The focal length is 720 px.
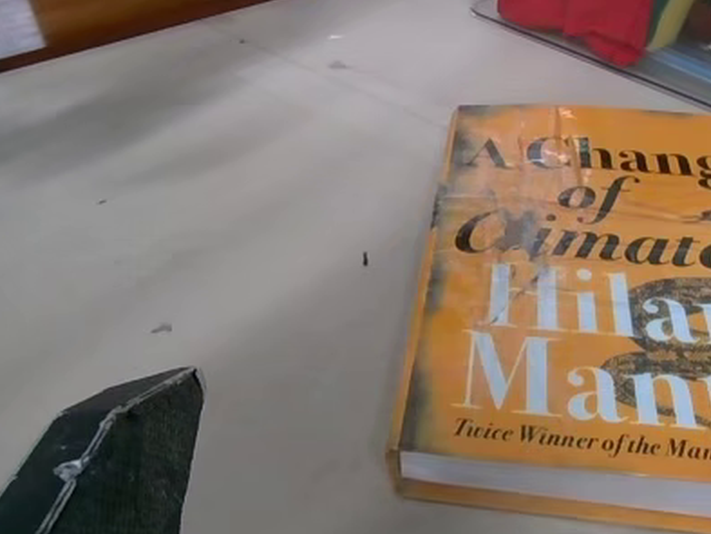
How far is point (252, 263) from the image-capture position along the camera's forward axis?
0.332 m

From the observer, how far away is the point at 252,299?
0.313 metres

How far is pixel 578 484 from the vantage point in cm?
21.8

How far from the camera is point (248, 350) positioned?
29.1 cm

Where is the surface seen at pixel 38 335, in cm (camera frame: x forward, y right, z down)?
(30.1, -13.2, 2.9)

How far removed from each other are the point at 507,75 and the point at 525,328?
0.251m

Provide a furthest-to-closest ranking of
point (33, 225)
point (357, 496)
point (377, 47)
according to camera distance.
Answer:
point (377, 47), point (33, 225), point (357, 496)

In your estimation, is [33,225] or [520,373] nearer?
[520,373]

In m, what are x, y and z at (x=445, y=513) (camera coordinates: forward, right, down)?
(0.233, 0.031, 0.083)

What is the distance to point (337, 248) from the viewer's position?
33.8cm

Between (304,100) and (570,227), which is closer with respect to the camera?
(570,227)

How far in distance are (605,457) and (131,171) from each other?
289mm

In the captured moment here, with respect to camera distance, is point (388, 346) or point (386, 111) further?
point (386, 111)

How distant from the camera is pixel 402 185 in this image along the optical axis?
37.5cm

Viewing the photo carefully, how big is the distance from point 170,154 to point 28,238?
90 millimetres

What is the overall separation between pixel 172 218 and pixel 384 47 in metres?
0.215

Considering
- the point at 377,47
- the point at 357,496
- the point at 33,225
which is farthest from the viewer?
the point at 377,47

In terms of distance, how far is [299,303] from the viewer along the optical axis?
0.311 meters

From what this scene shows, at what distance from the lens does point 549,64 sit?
47.0 centimetres

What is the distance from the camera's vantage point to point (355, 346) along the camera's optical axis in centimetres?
29.1

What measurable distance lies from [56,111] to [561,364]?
34.7 centimetres

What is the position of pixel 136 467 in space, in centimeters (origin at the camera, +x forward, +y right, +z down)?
(8.0, -2.5, 2.3)

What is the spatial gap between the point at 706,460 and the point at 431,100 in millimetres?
287
